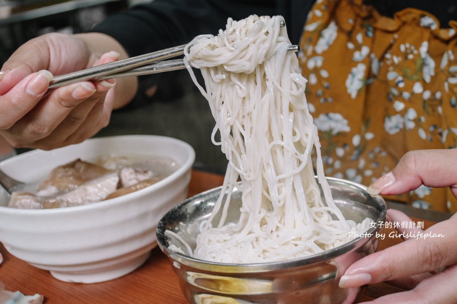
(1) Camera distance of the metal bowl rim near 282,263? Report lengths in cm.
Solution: 31.5 cm
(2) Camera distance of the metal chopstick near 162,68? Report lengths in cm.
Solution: 37.9 cm
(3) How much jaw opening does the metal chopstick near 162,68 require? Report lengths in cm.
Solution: 0.6 cm
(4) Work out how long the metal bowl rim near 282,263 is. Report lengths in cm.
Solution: 11.4 cm
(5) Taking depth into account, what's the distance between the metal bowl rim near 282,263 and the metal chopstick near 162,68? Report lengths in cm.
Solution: 13.9 cm
